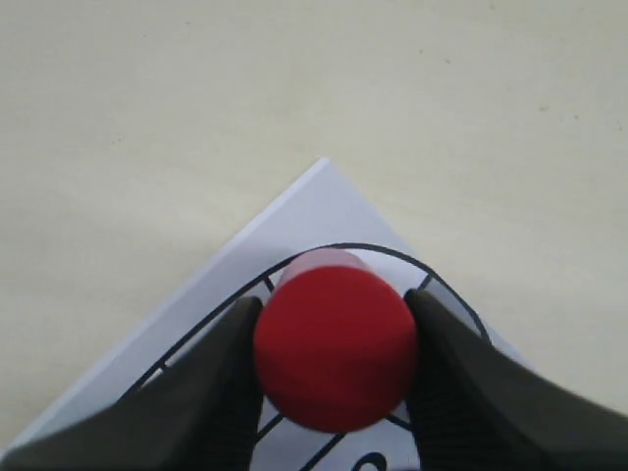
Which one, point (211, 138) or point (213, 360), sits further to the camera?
point (211, 138)

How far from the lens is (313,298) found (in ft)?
0.338

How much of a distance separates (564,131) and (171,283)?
17.1 centimetres

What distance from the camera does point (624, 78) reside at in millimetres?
206

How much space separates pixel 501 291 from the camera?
0.189m

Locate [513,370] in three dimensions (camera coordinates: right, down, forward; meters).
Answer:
(0.034, 0.026, 0.082)

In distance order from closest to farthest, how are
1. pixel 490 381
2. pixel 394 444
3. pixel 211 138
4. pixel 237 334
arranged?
pixel 490 381
pixel 237 334
pixel 394 444
pixel 211 138

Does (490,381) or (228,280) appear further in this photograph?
(228,280)

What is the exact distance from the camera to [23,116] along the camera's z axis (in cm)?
20.1

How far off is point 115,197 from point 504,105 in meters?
0.164

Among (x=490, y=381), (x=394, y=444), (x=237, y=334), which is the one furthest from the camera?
(x=394, y=444)

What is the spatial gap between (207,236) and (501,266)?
11.7 centimetres

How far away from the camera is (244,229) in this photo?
19.3cm

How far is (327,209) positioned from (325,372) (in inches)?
3.88

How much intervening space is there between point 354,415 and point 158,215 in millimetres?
122

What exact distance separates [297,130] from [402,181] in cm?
4.8

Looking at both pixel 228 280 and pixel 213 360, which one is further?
pixel 228 280

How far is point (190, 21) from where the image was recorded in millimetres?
209

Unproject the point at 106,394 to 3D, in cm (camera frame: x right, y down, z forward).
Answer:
(-7.7, 6.6, 18.2)

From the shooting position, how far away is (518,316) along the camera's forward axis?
18.7 centimetres

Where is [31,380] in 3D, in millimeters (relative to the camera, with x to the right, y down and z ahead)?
(-106, 61, 183)

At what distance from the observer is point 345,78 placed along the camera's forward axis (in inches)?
8.08

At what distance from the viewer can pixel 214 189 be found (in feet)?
0.643
